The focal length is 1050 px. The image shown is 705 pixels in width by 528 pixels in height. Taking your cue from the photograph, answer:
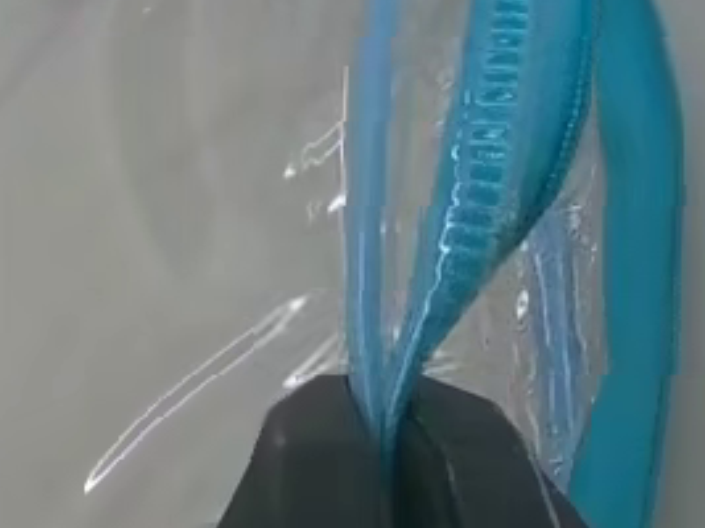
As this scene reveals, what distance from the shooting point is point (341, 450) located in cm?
7.4

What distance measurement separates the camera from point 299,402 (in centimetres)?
8.1

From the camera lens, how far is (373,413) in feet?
0.269

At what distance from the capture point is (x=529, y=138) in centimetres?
9.9

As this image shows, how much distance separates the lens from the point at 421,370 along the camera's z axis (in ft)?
0.282

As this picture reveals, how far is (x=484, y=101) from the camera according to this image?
0.100 metres

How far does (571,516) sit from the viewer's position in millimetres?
71

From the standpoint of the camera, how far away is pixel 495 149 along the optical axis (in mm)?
96

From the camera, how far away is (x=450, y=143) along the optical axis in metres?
0.103
